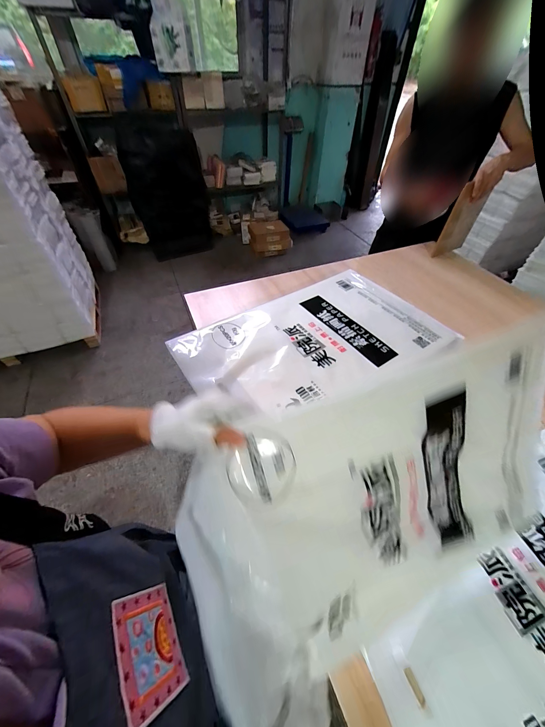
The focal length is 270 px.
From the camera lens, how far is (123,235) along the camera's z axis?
244.1cm

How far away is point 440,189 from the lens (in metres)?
1.27

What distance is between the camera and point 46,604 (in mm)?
187

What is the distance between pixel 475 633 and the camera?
433 mm

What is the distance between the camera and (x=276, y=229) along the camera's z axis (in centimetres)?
262.0

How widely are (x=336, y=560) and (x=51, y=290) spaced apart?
71.79 inches

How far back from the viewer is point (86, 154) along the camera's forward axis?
1956mm

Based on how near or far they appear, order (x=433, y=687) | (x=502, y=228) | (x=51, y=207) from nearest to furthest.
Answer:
(x=433, y=687) < (x=51, y=207) < (x=502, y=228)

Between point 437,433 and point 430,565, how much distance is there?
0.743ft

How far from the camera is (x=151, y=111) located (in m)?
2.01

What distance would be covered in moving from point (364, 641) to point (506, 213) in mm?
2507

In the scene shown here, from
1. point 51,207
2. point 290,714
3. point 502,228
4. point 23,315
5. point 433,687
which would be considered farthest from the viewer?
point 502,228

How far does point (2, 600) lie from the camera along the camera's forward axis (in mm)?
168

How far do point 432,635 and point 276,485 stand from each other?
1.294 feet

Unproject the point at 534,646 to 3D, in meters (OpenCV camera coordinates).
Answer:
(0.400, 0.430, 0.418)

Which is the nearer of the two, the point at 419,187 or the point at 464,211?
the point at 464,211

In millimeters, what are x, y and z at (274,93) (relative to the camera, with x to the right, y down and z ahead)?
(12, -2017, 2057)

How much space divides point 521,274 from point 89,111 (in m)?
3.06

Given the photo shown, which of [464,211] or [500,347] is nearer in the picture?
[500,347]

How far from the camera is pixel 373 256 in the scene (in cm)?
117.2

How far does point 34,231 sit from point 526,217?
2.87 m

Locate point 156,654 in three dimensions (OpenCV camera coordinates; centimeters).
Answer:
(-10.1, 25.3, 23.9)

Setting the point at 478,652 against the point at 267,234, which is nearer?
the point at 478,652
